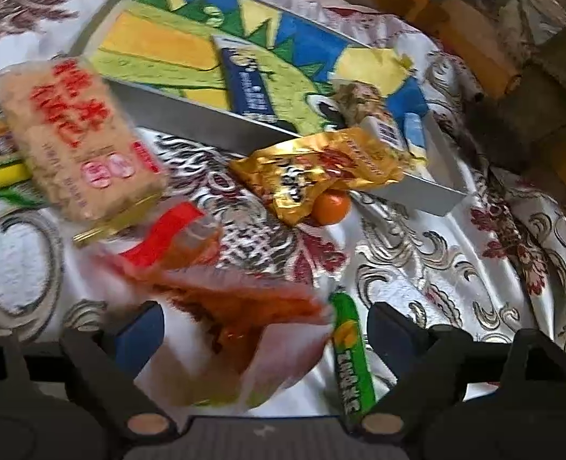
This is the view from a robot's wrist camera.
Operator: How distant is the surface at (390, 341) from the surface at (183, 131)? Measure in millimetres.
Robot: 204
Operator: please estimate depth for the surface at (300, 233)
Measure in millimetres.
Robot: 240
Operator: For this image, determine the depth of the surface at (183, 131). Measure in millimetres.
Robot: 263
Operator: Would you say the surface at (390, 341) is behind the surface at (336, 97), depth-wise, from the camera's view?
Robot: No
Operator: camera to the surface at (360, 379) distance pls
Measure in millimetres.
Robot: 198
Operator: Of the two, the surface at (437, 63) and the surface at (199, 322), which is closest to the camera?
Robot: surface at (199, 322)
